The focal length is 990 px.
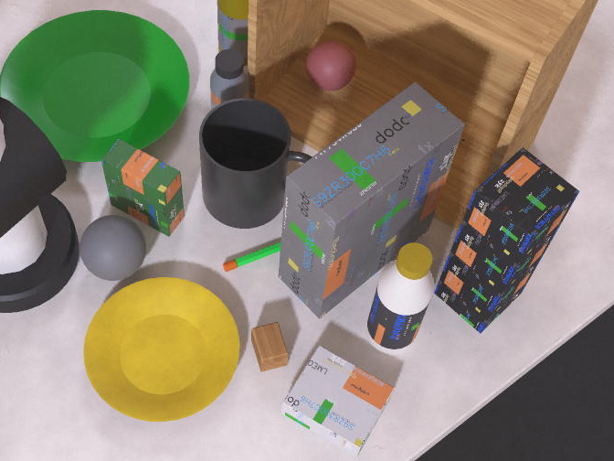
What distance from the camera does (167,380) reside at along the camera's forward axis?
962mm

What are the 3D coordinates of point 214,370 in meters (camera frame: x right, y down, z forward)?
(-0.090, 0.137, 0.963)

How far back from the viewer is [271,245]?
1.037 metres

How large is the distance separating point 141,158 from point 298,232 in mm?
187

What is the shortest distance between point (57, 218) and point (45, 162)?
14.2 cm

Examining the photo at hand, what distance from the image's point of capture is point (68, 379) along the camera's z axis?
3.151ft

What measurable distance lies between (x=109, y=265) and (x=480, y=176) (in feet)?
1.361

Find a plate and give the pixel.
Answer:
(161, 349)

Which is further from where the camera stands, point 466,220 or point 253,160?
point 253,160

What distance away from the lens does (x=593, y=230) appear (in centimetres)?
108.0

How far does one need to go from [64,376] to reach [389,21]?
52.6 centimetres

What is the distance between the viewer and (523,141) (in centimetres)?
101.7

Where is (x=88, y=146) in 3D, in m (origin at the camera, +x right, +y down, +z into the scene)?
(-0.241, -0.092, 1.082)

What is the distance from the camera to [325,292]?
0.957 m

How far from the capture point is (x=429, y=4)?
83.5cm

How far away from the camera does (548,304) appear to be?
1.033 m

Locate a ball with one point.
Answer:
[112, 247]

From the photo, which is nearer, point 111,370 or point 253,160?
point 111,370

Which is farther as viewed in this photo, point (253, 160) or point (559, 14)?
point (253, 160)

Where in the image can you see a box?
[365, 198]
